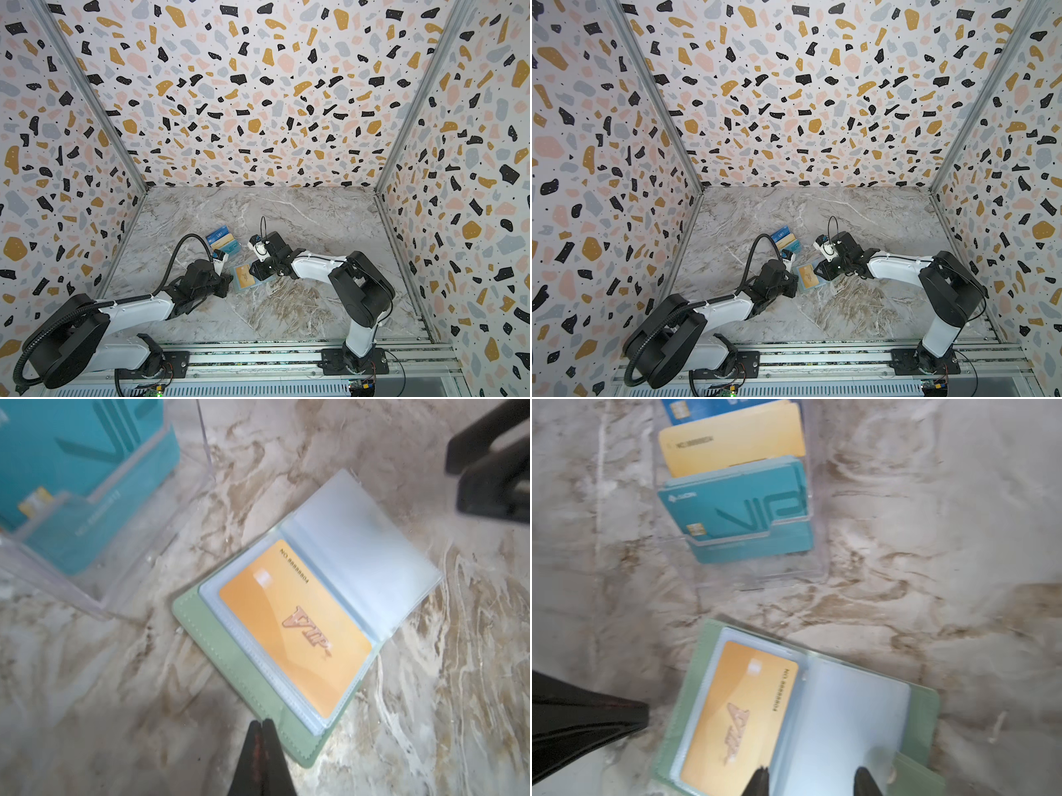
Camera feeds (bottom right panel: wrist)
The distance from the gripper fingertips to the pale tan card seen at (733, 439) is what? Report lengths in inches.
6.9 inches
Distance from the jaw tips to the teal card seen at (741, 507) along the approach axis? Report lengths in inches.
4.8 inches
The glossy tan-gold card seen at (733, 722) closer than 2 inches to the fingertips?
no
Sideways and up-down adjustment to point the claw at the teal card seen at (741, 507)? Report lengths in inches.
1.6 inches left; 2.8 inches up
